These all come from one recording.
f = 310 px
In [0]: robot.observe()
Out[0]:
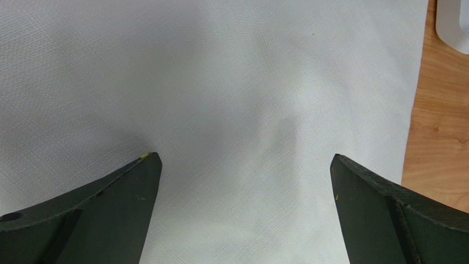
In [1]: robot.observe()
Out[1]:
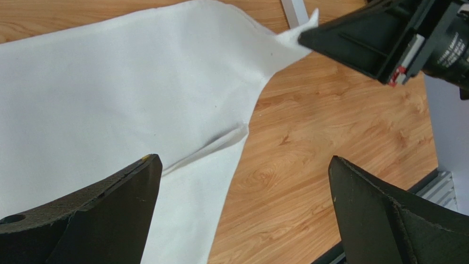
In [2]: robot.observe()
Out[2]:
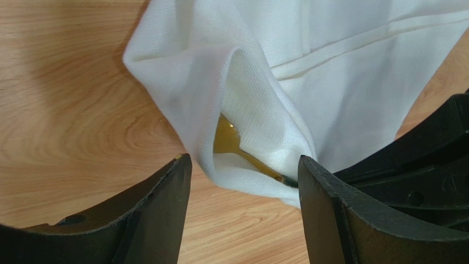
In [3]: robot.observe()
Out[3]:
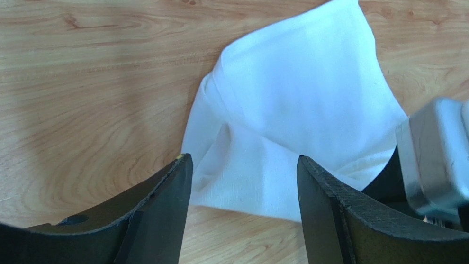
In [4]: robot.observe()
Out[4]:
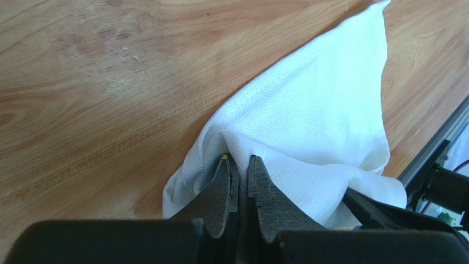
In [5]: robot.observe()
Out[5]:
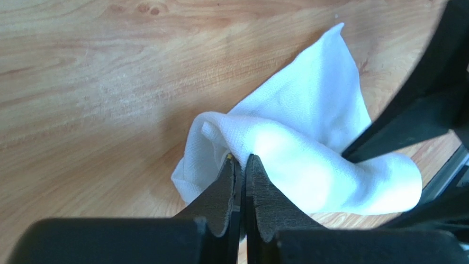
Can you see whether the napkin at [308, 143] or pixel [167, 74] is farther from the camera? The napkin at [308, 143]
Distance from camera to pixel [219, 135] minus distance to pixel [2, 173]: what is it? Around 4cm
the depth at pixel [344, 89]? Around 23cm
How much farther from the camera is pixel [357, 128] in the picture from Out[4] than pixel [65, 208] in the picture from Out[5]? 11cm
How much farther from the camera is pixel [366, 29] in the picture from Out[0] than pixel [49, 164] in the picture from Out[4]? 12cm
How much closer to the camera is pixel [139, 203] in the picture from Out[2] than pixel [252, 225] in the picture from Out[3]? 15cm
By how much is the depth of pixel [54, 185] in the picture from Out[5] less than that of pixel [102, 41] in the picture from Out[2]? 2cm
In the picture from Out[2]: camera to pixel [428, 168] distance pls Around 16cm
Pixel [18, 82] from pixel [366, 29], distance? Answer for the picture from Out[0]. Around 21cm
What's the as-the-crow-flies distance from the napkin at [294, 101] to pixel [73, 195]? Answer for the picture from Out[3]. Around 17cm
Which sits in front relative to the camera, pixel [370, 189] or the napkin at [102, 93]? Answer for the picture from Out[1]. Pixel [370, 189]
